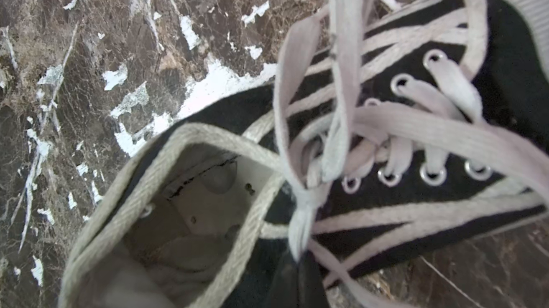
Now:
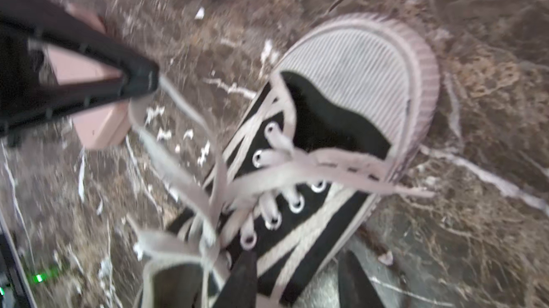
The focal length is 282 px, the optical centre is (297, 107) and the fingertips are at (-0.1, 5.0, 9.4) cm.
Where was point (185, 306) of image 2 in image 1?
[175, 185]
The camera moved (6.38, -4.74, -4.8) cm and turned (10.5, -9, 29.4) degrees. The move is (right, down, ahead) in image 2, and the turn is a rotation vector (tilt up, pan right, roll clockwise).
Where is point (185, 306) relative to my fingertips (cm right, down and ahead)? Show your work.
In image 1: (175, 185)
Lens distortion: small
Corrected for the turn = (175, 185) rotated by (-10.5, 9, -29.4) degrees = (283, 280)
Shift in x = 283 - 185 = 98 px
Pixels from centre = 283 - 297 = -14 px
Depth = (focal length * move right - pixels from centre * move ahead) / shift = (282 * 6.38 - (-14) * (-4.8)) / 98 = (1799.16 - 67.2) / 98 = 1731.96 / 98 = 17.7 cm
Right of the camera: about -7.1 cm
Down from the camera: about 11.7 cm
Offset = (right, down, depth) - fingertips = (-7.1, 11.7, 17.7) - (-0.1, 5.0, 9.4) = (-7.0, 6.7, 8.3) cm
Is that point where the fingertips would close? no
